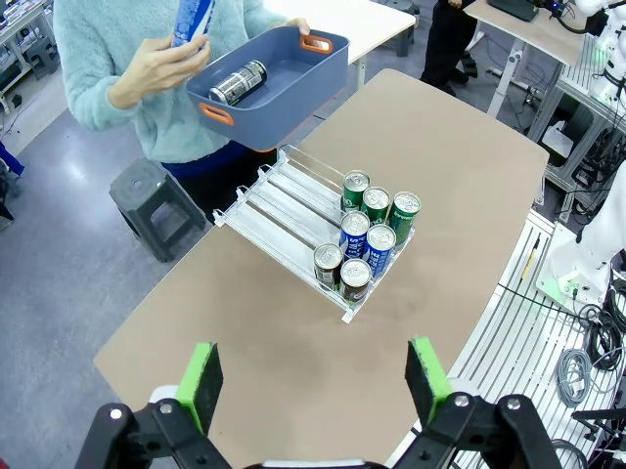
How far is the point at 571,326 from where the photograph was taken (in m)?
0.760

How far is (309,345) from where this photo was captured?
2.160ft

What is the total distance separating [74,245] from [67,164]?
2.609 ft

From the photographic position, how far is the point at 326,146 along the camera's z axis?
0.889 metres

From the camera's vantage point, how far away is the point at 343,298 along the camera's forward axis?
0.668 metres

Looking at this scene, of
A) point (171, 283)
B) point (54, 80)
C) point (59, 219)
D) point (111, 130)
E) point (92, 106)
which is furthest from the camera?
point (54, 80)

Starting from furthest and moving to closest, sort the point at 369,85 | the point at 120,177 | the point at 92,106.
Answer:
the point at 120,177 > the point at 369,85 > the point at 92,106

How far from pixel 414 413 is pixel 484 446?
1.888 ft

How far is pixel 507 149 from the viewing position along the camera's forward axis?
2.859 ft

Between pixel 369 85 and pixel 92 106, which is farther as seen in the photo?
pixel 369 85

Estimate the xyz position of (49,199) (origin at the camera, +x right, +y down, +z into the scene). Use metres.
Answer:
(-1.894, -0.272, 2.013)

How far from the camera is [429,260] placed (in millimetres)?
731

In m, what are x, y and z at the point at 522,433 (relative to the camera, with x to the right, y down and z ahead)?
(0.062, 0.058, 0.080)

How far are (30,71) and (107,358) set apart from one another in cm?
463.0

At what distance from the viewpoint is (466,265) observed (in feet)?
2.367

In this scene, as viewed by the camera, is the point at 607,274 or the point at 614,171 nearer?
the point at 607,274

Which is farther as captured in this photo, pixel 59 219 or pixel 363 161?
pixel 59 219

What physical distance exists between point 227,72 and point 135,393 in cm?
68.8

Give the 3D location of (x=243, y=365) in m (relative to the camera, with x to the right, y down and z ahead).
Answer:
(-0.137, 0.249, 0.644)

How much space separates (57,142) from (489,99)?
11.417 feet

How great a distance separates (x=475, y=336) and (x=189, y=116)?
2.833ft

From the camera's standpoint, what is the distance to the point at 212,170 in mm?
941

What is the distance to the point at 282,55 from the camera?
724 mm
